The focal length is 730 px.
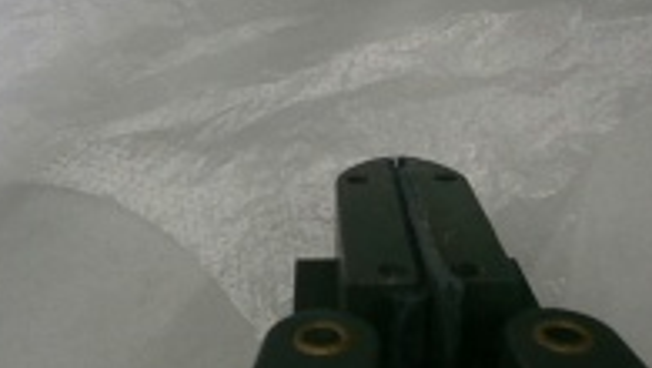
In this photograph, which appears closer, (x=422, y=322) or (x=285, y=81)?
(x=422, y=322)

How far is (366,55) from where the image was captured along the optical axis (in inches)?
5.14

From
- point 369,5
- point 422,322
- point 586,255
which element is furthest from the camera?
point 369,5

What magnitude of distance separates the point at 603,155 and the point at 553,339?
6.6 cm

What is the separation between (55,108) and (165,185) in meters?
0.026

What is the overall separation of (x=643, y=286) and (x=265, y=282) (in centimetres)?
5.9

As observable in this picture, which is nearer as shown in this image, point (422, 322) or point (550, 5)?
point (422, 322)

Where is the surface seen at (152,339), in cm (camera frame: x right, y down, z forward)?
(-2.7, 2.4, 11.4)

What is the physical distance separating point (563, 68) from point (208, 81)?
63 millimetres

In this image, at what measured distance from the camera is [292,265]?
0.116m

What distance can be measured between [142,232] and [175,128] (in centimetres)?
1.9

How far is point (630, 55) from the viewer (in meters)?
0.128

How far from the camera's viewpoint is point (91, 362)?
11.3cm

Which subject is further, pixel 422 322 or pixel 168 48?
pixel 168 48

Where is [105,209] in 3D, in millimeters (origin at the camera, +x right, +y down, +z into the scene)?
(-37, 4, 122)

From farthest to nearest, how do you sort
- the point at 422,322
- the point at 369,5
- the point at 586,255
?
1. the point at 369,5
2. the point at 586,255
3. the point at 422,322

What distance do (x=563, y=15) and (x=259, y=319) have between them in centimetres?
7.7

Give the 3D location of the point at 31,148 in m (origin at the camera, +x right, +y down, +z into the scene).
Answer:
(-0.051, -0.006, 0.127)

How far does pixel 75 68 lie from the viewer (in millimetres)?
132

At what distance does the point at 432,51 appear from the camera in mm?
131

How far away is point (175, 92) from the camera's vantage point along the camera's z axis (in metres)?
0.129

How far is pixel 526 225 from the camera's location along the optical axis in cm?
11.7

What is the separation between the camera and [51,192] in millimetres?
124
